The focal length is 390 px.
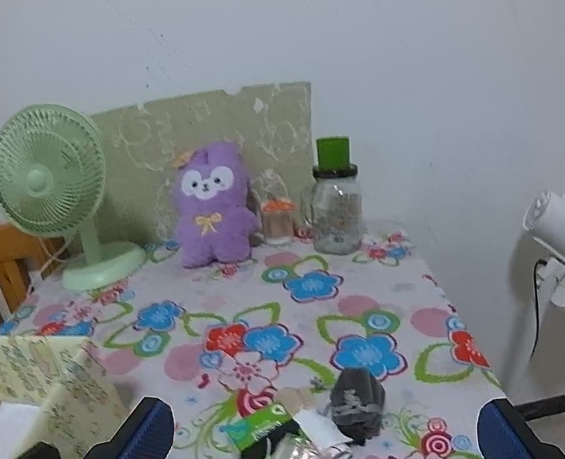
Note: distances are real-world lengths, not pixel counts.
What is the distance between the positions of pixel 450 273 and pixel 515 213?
0.201 m

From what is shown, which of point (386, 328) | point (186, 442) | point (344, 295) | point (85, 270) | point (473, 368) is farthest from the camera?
point (85, 270)

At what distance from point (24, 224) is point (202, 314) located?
0.356 m

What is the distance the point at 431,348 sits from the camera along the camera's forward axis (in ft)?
1.298

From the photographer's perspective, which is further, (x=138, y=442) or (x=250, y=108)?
(x=250, y=108)

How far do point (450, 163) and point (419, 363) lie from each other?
489mm

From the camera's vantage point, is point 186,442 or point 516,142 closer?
point 186,442

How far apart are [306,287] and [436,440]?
306mm

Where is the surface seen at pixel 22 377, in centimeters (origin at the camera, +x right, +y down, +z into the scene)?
(-27.9, 13.9, 32.6)

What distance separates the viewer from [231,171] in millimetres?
682

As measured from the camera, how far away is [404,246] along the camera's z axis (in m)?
0.658

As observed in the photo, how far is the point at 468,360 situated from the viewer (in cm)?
36.6

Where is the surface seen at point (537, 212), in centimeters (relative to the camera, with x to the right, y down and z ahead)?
(46.6, -4.8, 61.8)

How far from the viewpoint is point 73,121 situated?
51.5 centimetres

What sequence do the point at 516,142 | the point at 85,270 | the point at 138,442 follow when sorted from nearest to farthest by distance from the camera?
the point at 138,442 < the point at 85,270 < the point at 516,142

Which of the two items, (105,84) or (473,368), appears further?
(105,84)

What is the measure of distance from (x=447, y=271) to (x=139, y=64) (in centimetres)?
77.0

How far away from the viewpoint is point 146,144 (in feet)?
2.409

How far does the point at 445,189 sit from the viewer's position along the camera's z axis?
748 millimetres

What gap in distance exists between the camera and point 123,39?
0.661 meters

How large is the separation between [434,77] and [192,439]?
707 millimetres

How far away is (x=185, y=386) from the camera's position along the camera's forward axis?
0.380 meters

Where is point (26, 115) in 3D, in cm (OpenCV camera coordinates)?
(-39.0, -18.9, 49.2)
